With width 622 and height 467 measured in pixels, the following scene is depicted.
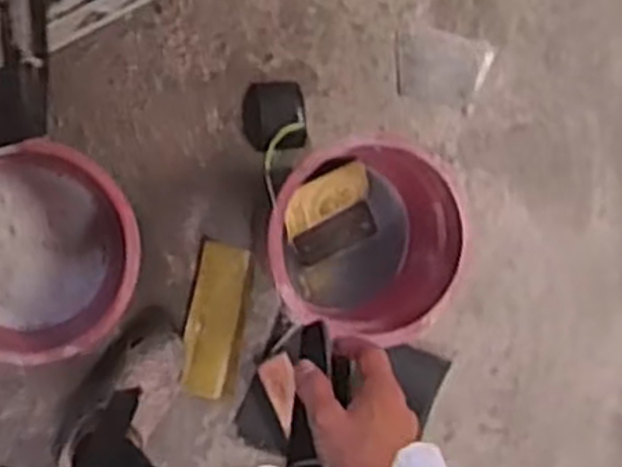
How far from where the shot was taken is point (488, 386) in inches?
63.42

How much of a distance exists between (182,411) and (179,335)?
0.402ft

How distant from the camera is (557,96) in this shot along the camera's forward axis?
1580mm

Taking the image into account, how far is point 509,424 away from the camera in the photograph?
164.4 centimetres

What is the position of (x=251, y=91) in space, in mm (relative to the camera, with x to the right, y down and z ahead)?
(-92, -214, 1417)

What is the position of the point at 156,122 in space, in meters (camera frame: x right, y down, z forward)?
(-0.231, -0.166, 1.377)

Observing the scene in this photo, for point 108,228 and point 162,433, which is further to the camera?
point 162,433

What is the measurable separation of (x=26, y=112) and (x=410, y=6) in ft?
2.831

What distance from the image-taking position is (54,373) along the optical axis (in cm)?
135.2

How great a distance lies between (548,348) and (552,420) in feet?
0.445

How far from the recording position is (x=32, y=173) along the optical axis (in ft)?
4.004

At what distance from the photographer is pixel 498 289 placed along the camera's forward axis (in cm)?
158.9

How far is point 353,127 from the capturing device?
1483 millimetres

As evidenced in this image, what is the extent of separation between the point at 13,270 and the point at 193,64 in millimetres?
414

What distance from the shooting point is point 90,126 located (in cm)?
134.1

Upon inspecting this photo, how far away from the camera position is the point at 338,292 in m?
1.415

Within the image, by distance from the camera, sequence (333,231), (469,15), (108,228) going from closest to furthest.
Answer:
(108,228), (333,231), (469,15)

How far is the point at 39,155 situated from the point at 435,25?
2.233ft

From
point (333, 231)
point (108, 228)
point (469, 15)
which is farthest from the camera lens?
point (469, 15)

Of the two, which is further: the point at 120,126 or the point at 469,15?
the point at 469,15

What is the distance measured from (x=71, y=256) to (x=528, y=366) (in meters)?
0.805

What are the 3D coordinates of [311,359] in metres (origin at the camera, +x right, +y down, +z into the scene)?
(-0.001, 0.098, 0.727)

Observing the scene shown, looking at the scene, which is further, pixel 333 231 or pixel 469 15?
pixel 469 15
